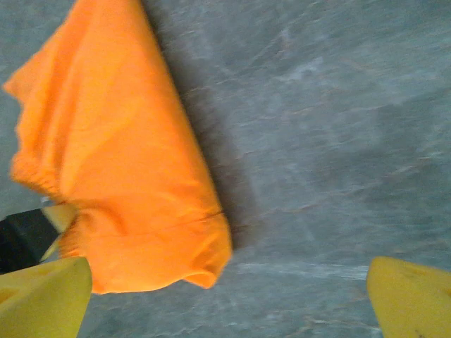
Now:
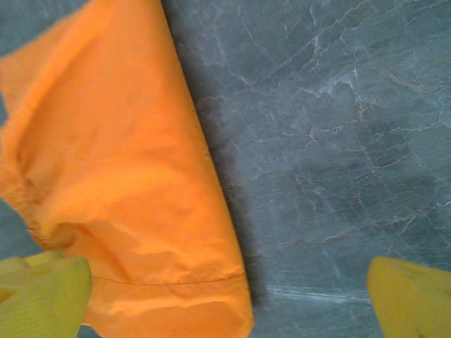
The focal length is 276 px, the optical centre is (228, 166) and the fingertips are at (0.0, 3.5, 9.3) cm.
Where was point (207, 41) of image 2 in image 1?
[194, 37]
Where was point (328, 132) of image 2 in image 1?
[298, 114]
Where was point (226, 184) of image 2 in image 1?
[215, 164]
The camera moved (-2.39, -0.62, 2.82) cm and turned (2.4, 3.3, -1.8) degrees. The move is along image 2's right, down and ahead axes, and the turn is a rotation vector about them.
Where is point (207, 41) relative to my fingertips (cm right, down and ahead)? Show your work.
Match in image 1: (194, 37)
Lens distortion: small
Without the rotation = (194, 37) rotated by (-2.4, -3.3, 1.8) degrees = (182, 49)
Parallax in x = 182 - 207 = -25 px
Pixels from centre = 182 - 228 = -46 px
Depth = (focal length * move right - pixels from centre * move ahead) / parallax = (276 * (-2.39) - (-46) * 2.82) / (-25) = (-659.64 - (-129.72)) / (-25) = -529.92 / (-25) = 21.2 cm
Right of the camera = (x - centre x) * depth / focal length = (207 - 228) * 21.2 / 276 = -1.6 cm
Down from the camera = (y - centre y) * depth / focal length = (41 - 166) * 21.2 / 276 = -9.6 cm
From the fingertips = (right, down, depth) - fingertips = (-1.6, -9.6, 21.2) - (0.0, 3.5, 9.3) = (-1.6, -13.1, 11.9) cm
Between the fingers? no
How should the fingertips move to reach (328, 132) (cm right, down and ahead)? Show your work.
Match in image 1: (298, 114)
Lens distortion: small
Without the rotation = (298, 114) rotated by (-2.4, -3.3, 1.8) degrees = (282, 128)
Parallax in x = 282 - 328 = -46 px
Pixels from centre = 282 - 228 = 54 px
Depth = (focal length * move right - pixels from centre * move ahead) / parallax = (276 * (-2.39) - 54 * 2.82) / (-46) = (-659.64 - 152.28) / (-46) = -811.92 / (-46) = 17.7 cm
Right of the camera = (x - centre x) * depth / focal length = (328 - 228) * 17.7 / 276 = 6.4 cm
Down from the camera = (y - centre y) * depth / focal length = (132 - 166) * 17.7 / 276 = -2.2 cm
From the fingertips = (right, down, depth) - fingertips = (6.4, -2.2, 17.7) - (0.0, 3.5, 9.3) = (6.4, -5.7, 8.4) cm
Between the fingers? no
